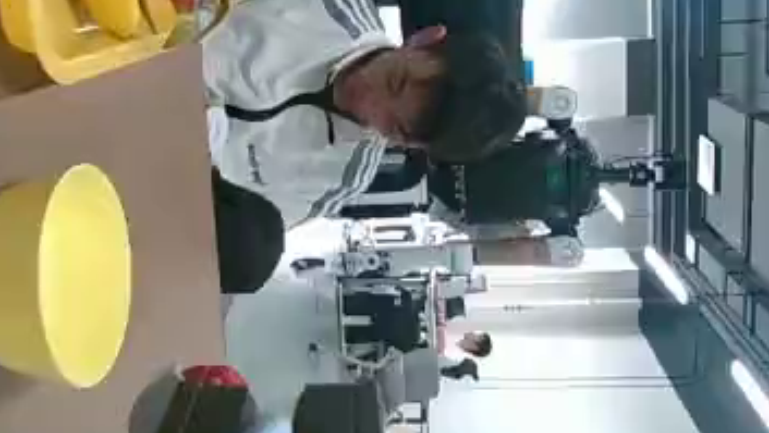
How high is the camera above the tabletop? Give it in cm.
It's 24.0 cm up.
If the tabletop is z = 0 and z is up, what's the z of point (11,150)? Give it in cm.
Its height is 0.0 cm.
